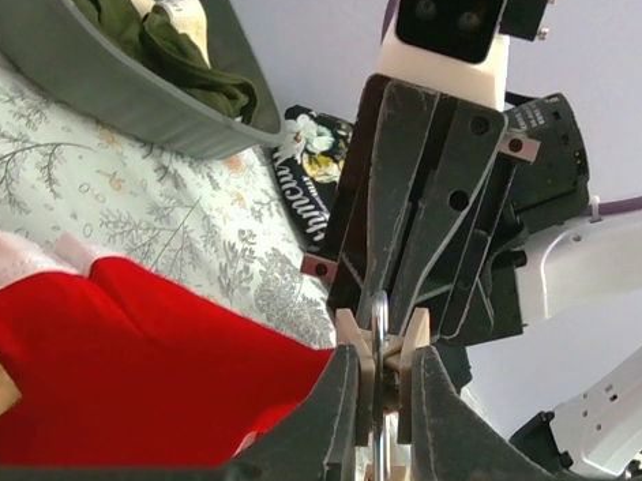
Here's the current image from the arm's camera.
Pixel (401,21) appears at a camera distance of 0.250 meters.
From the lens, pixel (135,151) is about 0.437 meters away.
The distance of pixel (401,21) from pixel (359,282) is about 0.111 meters.
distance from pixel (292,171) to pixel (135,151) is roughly 0.212 meters
